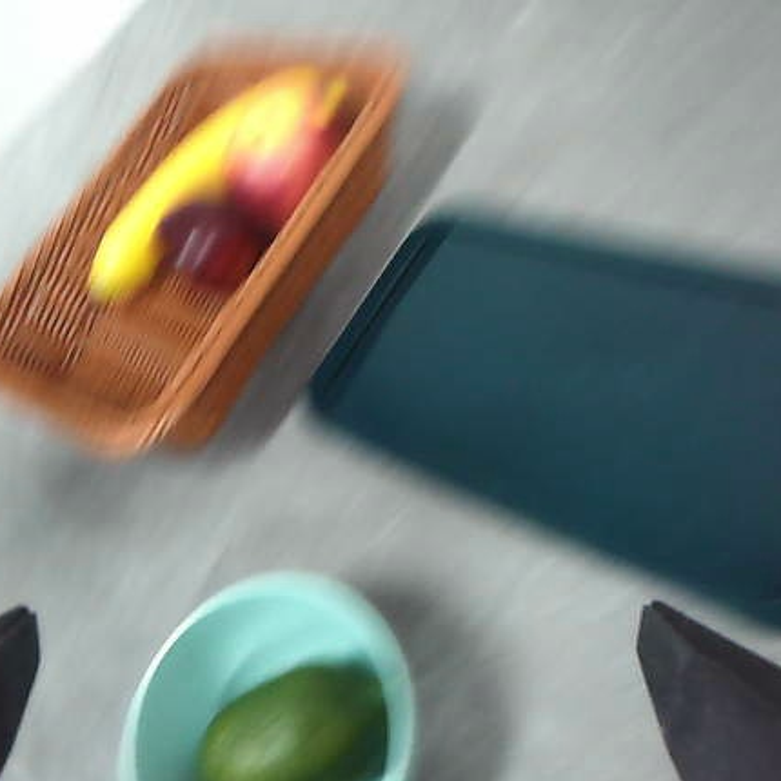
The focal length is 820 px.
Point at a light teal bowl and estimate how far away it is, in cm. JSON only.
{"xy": [276, 622], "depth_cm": 35.7}
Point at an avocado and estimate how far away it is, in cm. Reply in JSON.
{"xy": [300, 740], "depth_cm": 30.7}
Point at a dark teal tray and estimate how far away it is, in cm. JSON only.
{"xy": [692, 418], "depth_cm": 36.2}
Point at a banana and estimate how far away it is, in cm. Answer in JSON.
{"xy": [191, 173], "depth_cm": 52.5}
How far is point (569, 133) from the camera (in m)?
0.485
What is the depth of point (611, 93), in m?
0.487
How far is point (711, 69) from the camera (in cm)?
46.5
